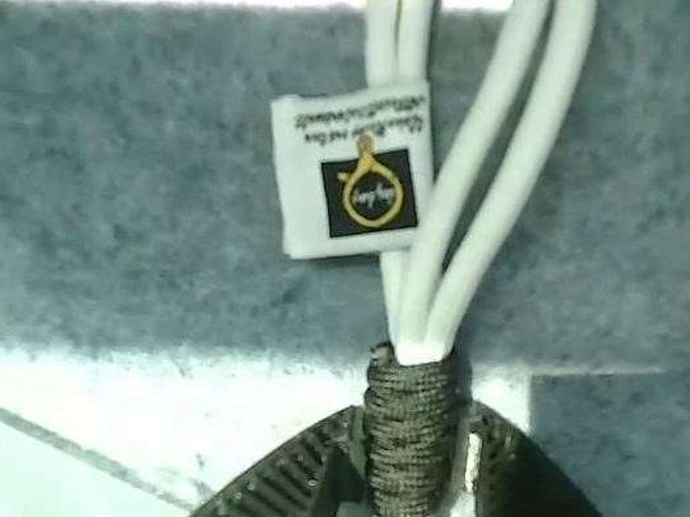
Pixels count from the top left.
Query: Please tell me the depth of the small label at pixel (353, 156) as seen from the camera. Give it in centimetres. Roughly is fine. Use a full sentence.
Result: The estimated depth of the small label at pixel (353, 156) from the camera is 11 cm.
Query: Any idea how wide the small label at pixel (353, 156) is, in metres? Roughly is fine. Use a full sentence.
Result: Edge to edge, the small label at pixel (353, 156) spans 0.03 m.
